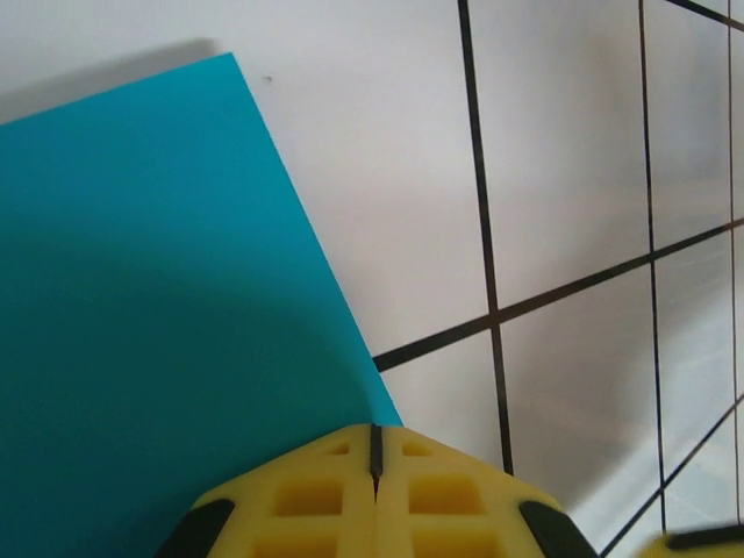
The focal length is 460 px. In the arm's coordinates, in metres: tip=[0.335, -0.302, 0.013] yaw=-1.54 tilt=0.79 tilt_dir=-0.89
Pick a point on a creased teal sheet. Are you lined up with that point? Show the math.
Creased teal sheet: at (181, 343)
Spot straight below the gripper: (366, 444)
Offset right in the image ≈ -0.037 m
Offset up in the image ≈ 0.025 m
Image right, in the arm's axes = (cos(yaw), sin(yaw)) = (cos(-1.54), sin(-1.54)) = (0.031, -1.000)
Image up, in the arm's axes = (-sin(yaw), cos(yaw)) = (1.000, 0.031)
Move = offset right × image right + offset up × image up = -0.037 × (0.031, -1.000) + 0.025 × (1.000, 0.031) = (0.024, 0.038) m
Goal = tip + move = (0.335, -0.302) + (0.024, 0.038) = (0.359, -0.264) m
Length of the move = √(0.024² + 0.038²) = 0.045 m
Lined up (within 0.02 m)? 0.045 ≥ 0.02, so no
